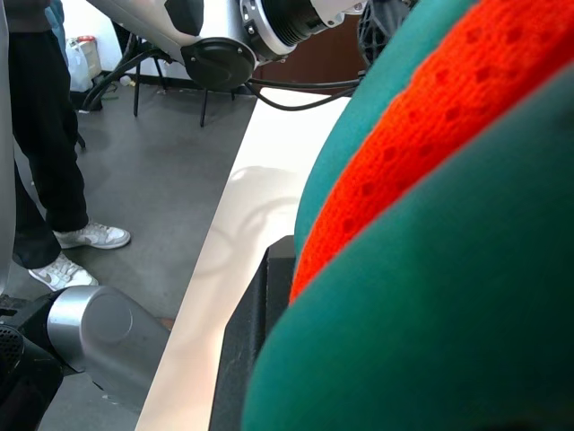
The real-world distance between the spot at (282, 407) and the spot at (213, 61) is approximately 0.289 m.
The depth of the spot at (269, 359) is 0.067 m.
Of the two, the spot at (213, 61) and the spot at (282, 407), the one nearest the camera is the spot at (282, 407).
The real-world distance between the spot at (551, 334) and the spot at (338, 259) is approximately 0.034 m.
